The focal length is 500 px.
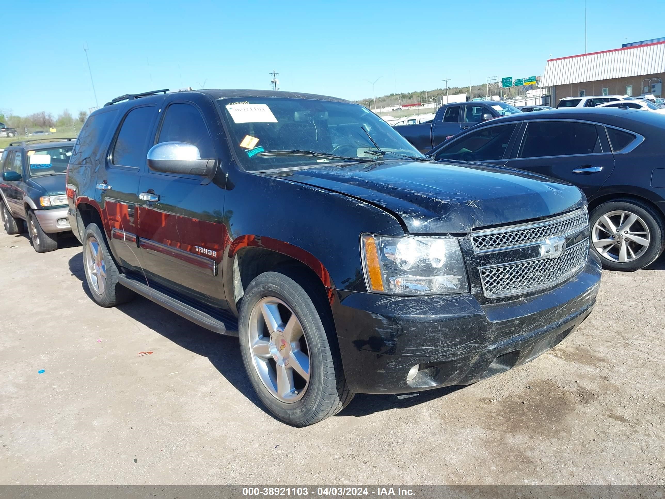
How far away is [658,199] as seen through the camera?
4.89 meters

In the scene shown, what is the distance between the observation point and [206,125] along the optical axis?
11.4 ft

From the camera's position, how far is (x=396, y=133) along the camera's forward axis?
4.46m

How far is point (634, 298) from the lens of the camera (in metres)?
4.51

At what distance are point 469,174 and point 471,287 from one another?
946 millimetres

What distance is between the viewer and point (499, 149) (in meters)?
6.09

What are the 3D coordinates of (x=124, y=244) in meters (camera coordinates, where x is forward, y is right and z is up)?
(4.39, -1.82, 0.04)

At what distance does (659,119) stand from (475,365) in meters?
4.25

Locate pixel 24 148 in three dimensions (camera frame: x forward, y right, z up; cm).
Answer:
(905, -552, 181)

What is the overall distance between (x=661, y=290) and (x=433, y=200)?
11.1 ft

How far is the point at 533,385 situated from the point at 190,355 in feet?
8.36

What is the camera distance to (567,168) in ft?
17.9

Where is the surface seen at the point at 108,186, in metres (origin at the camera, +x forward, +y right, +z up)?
(4.49, -2.00, 0.56)

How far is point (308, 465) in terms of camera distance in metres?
2.57

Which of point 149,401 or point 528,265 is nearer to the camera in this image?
point 528,265

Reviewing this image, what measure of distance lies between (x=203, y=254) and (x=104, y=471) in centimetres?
136

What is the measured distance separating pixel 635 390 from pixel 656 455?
647 millimetres

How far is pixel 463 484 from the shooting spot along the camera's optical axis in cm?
236

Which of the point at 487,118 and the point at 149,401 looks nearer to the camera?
the point at 149,401

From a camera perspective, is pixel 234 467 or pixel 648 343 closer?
pixel 234 467

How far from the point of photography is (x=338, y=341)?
8.16 feet

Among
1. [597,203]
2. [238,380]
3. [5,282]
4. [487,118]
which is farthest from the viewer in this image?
[487,118]

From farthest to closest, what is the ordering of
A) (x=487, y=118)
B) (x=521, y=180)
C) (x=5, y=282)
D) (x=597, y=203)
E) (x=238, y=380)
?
(x=487, y=118), (x=5, y=282), (x=597, y=203), (x=238, y=380), (x=521, y=180)
